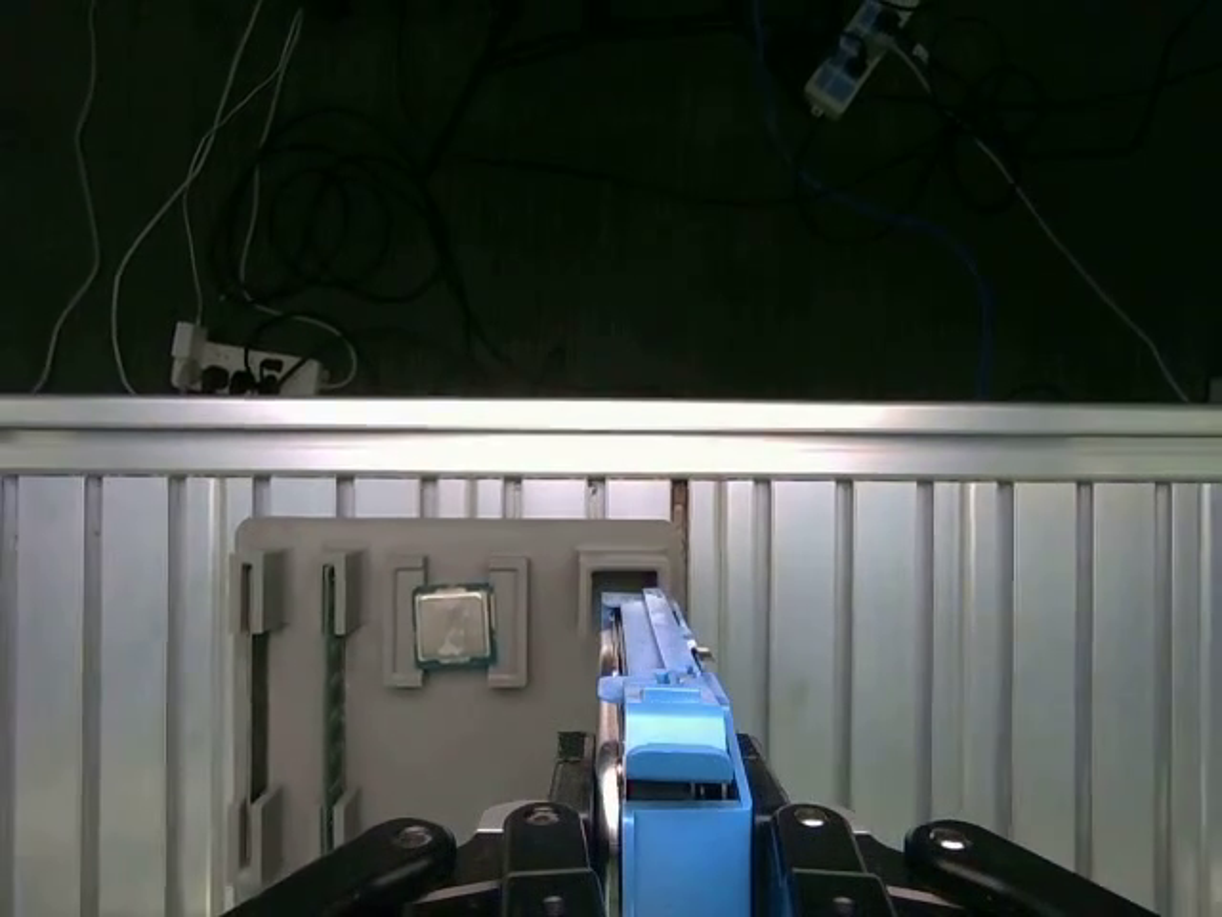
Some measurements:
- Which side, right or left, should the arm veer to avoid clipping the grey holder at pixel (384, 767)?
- right
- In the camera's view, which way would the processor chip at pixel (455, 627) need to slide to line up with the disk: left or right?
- right
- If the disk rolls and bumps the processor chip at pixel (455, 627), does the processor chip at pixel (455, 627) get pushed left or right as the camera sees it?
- left
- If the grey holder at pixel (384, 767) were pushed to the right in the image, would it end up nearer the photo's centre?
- yes
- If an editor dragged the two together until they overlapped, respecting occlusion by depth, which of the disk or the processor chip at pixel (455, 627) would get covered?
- the processor chip
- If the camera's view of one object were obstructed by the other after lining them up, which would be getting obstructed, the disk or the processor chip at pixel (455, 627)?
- the processor chip
